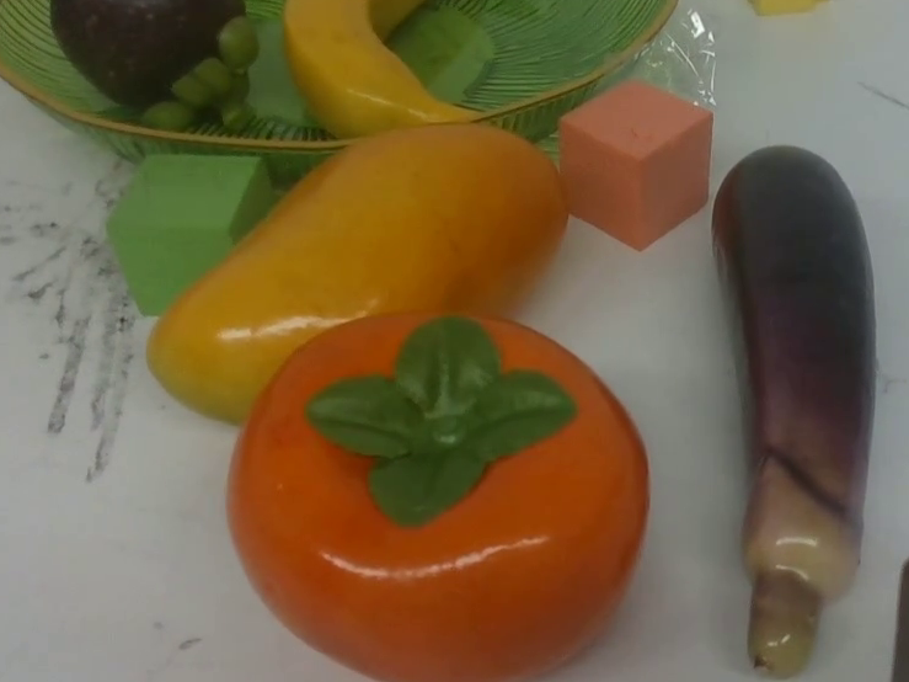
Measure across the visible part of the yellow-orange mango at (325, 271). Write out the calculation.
Real size: about 12.0 cm
Endpoints: (149, 344), (557, 175)
Size in pixels = sqrt((557 - 149)^2 + (344 - 175)^2) = 442 px
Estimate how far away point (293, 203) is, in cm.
29.2
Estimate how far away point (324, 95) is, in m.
0.380
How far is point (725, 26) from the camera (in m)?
0.480
